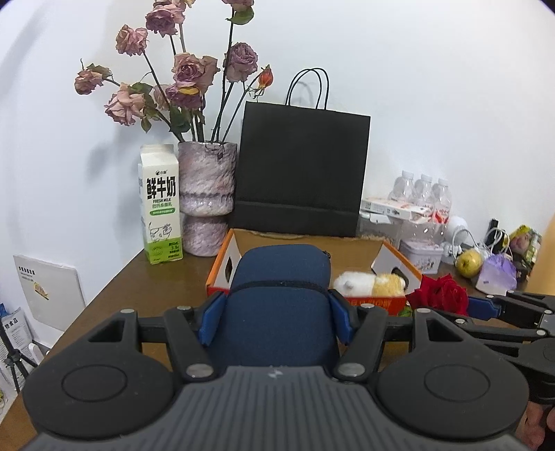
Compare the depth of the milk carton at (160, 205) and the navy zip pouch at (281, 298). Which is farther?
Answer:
milk carton
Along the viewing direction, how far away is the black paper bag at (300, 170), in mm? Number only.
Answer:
493
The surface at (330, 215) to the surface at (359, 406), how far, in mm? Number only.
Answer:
484
